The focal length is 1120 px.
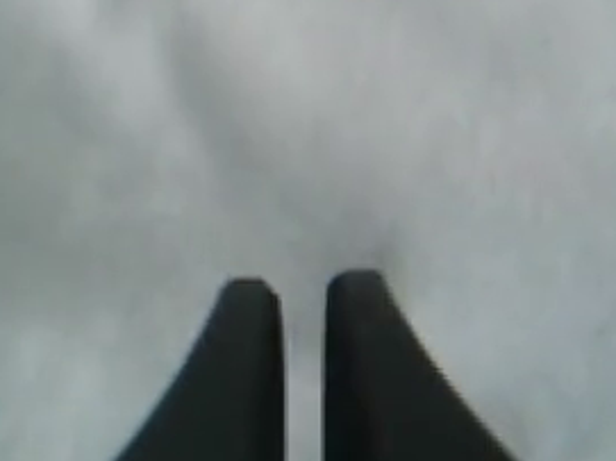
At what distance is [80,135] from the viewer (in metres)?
0.138

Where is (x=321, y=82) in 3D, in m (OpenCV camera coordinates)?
(0.002, -0.018, 0.134)

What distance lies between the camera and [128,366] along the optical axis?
5.75 inches

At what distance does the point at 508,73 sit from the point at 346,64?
0.063ft

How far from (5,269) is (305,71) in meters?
0.046

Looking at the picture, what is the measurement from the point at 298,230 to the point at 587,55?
0.133ft

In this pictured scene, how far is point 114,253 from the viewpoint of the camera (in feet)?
0.467

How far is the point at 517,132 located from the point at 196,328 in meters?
0.047

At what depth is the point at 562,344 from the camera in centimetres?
13.8

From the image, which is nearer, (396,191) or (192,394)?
(192,394)

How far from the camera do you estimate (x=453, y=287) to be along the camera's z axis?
0.453ft

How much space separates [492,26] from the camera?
13.0 centimetres

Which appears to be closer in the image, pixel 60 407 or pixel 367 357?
pixel 367 357

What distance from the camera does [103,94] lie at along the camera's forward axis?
0.449ft

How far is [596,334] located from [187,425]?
0.064 m

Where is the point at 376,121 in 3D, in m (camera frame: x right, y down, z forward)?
(0.008, -0.013, 0.134)

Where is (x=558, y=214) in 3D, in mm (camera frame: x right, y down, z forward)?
(30, -2, 134)

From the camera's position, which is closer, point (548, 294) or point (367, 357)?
point (367, 357)

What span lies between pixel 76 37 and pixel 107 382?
44 mm

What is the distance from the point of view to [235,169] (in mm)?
138

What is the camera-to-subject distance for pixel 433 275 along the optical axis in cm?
13.8
